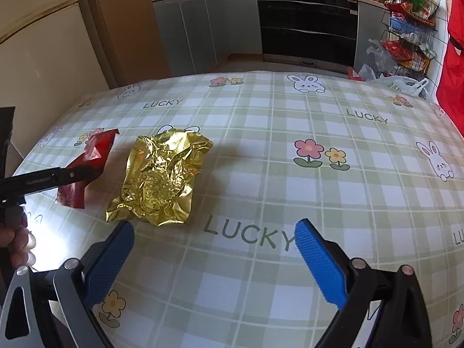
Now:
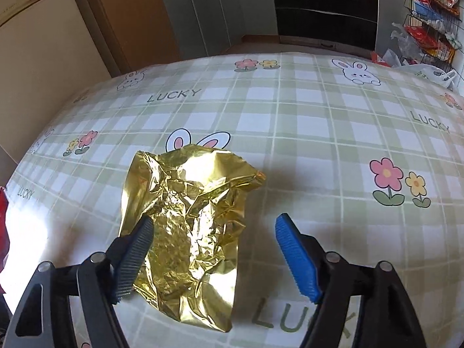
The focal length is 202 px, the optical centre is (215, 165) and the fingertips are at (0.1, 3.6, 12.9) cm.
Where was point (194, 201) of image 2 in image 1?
[172, 159]
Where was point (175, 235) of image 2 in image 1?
[159, 178]
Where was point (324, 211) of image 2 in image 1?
[255, 168]
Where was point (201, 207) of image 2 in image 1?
[175, 162]
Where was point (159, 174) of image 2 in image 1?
[152, 147]
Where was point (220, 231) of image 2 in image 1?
[185, 173]
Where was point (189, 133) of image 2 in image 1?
[173, 128]
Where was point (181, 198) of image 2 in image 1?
[164, 159]
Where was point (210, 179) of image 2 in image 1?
[181, 146]
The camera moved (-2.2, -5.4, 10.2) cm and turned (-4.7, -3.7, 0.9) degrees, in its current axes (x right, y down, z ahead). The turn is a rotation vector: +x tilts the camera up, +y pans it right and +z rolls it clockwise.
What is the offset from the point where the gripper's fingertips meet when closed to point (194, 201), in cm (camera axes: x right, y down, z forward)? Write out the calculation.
Same point in image 1: (172, 159)
Lens distortion: small
Corrected for the turn = (172, 159) rotated by (4.7, 3.7, -0.9) degrees = (185, 143)
Disparity in y = 143 − 201 = -58 px
Pixels from centre = 143 − 165 = -22 px
Depth = (focal length × move down − pixels from centre × move ahead) ÷ disparity = (202 × (-5.4) − (-22) × 10.2) ÷ (-58) = (-1090.8 − (-224.4)) ÷ (-58) = -866.4 ÷ (-58) = 14.9 cm
Right of the camera = (x − centre x) × depth ÷ focal length = (194 − 215) × 14.9 ÷ 202 = -1.5 cm
Down from the camera = (y − centre y) × depth ÷ focal length = (201 − 165) × 14.9 ÷ 202 = 2.7 cm
Offset = (right, down, depth) − fingertips = (-1.5, 2.7, 14.9) − (0.1, 3.6, 12.9) = (-1.6, -0.9, 2.0) cm
Between the fingers? no
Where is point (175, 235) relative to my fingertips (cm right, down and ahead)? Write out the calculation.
Same point in image 1: (159, 178)
Lens distortion: small
Corrected for the turn = (159, 178) rotated by (4.7, 3.7, -0.9) degrees = (173, 162)
Disparity in y = 162 − 235 = -73 px
Pixels from centre = 162 − 165 = -3 px
Depth = (focal length × move down − pixels from centre × move ahead) ÷ disparity = (202 × (-5.4) − (-3) × 10.2) ÷ (-73) = (-1090.8 − (-30.6)) ÷ (-73) = -1060.2 ÷ (-73) = 14.5 cm
Right of the camera ≈ -3.0 cm
Down from the camera ≈ 5.3 cm
Offset = (right, down, depth) − fingertips = (-3.0, 5.3, 14.5) − (0.1, 3.6, 12.9) = (-3.1, 1.7, 1.6) cm
Between the fingers? no
